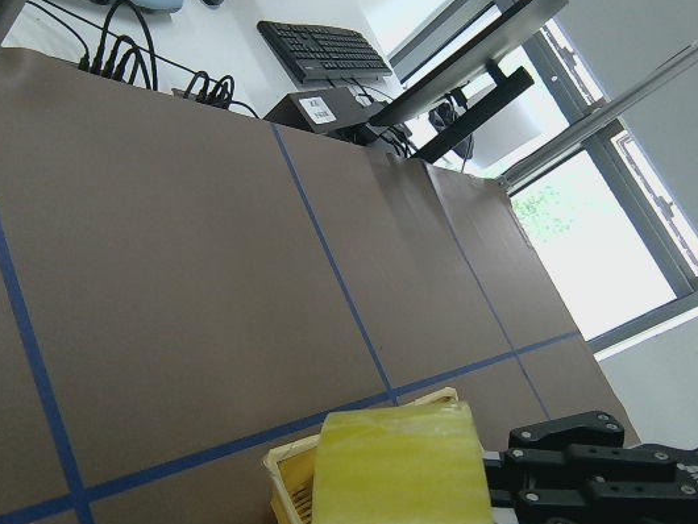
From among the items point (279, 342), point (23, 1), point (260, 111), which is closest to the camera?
point (23, 1)

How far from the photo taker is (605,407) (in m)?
1.26

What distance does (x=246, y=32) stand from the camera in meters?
1.16

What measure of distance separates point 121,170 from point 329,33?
96.3 centimetres

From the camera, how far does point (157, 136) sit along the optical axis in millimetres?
656

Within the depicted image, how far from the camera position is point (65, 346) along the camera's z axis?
45.4 centimetres

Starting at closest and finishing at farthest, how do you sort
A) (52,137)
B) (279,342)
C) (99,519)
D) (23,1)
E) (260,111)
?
(99,519), (23,1), (52,137), (279,342), (260,111)

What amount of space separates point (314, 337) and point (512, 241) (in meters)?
0.80

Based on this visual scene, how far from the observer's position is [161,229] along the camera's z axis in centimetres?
58.9

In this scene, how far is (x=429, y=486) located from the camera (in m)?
0.20

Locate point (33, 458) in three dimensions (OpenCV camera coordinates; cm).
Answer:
(-20.7, 12.9, 39.7)

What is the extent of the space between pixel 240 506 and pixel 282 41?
96.6 centimetres

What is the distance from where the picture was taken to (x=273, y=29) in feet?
4.01

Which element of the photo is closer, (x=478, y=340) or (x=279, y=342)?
(x=279, y=342)

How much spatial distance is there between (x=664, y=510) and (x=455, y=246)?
2.943 feet

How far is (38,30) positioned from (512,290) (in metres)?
0.90

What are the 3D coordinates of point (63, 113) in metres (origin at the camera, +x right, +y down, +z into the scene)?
(-0.265, -0.137, 0.572)

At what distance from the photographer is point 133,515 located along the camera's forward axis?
0.43 metres

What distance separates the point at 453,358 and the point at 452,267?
20.9cm

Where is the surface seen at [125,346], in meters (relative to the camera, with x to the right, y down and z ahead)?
(-0.180, 0.069, 0.493)

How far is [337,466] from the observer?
212mm

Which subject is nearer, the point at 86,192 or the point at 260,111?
the point at 86,192

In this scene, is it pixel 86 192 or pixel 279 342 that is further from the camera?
pixel 279 342
